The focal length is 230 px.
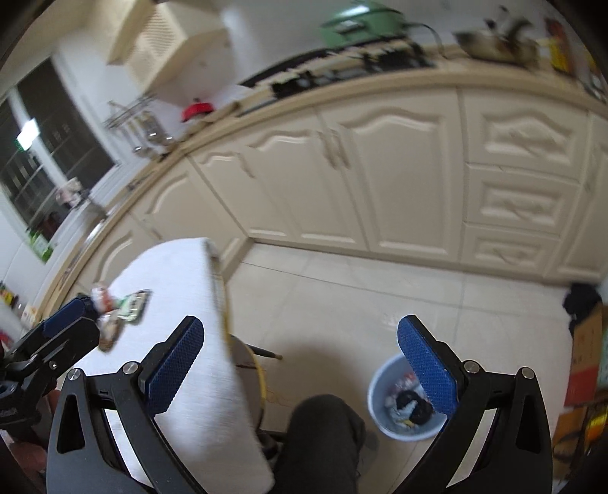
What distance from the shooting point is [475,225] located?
0.609m

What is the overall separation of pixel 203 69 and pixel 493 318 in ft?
6.753

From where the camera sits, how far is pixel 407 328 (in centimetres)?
9.5

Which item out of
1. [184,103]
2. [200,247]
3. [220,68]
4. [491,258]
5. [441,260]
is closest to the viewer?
[200,247]

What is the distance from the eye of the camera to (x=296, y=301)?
1100mm

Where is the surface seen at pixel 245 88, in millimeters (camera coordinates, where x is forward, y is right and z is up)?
(1157, -319, 983)

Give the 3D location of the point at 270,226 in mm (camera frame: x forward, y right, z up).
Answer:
(1252, -146, 126)

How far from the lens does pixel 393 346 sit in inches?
30.39

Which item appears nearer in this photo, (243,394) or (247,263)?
(243,394)

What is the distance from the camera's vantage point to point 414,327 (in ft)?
0.299

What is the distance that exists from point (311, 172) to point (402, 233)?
16.26 inches

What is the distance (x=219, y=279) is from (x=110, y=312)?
0.254 m

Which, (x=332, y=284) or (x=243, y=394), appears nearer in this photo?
(x=243, y=394)

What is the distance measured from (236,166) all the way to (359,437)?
3.432 ft

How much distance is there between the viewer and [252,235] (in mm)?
1430

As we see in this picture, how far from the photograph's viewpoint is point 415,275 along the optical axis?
920 millimetres

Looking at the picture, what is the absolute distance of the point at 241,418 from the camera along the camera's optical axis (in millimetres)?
180
